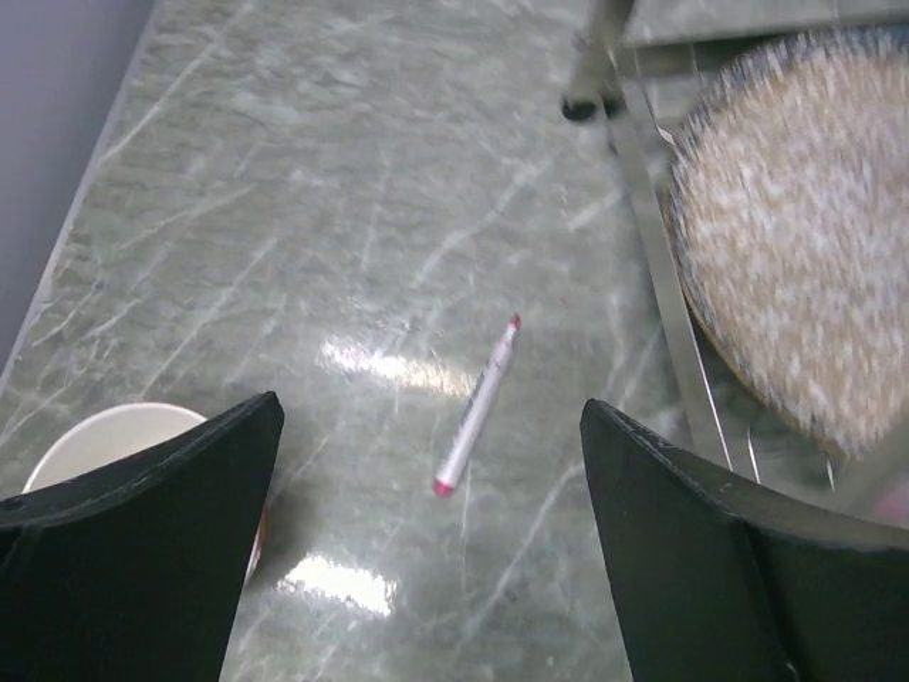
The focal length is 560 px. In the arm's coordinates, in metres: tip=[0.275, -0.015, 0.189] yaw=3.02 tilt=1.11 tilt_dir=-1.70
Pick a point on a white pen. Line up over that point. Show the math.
White pen: pixel (485, 394)
Where the gripper would land: (442, 445)
Gap right in the picture ≈ 0.025 m
Gap up in the picture ≈ 0.030 m
Picture right, in the arm's axes = (cos(yaw), sin(yaw)) = (cos(3.02), sin(3.02)) = (-0.993, 0.121)
Picture up, in the arm's axes = (-sin(yaw), cos(yaw)) = (-0.121, -0.993)
Move = gap right × picture right + gap up × picture up = 0.025 × (-0.993, 0.121) + 0.030 × (-0.121, -0.993) = (-0.028, -0.027) m
Target = tip + move = (0.275, -0.015) + (-0.028, -0.027) = (0.247, -0.042) m
Length of the move = √((-0.028)² + (-0.027)²) = 0.039 m
Already lined up (within 0.02 m)? 0.039 ≥ 0.02, so no
